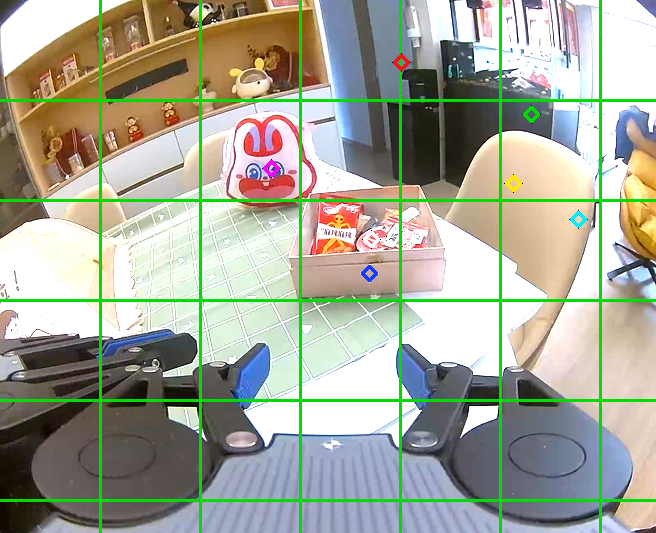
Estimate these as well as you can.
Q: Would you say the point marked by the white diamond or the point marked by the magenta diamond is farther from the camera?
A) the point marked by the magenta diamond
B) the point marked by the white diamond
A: A) the point marked by the magenta diamond
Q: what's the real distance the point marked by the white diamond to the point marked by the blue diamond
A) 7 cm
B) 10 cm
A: A) 7 cm
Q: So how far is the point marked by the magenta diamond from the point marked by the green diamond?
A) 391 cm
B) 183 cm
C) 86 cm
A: B) 183 cm
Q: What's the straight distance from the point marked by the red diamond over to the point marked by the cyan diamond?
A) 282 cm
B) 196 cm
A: A) 282 cm
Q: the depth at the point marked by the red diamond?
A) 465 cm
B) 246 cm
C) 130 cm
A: B) 246 cm
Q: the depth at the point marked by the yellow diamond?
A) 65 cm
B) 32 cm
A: A) 65 cm
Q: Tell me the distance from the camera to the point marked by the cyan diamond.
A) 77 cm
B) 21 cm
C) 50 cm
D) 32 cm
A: C) 50 cm
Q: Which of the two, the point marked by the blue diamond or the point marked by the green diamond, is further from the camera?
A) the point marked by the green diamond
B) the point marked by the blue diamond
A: A) the point marked by the green diamond
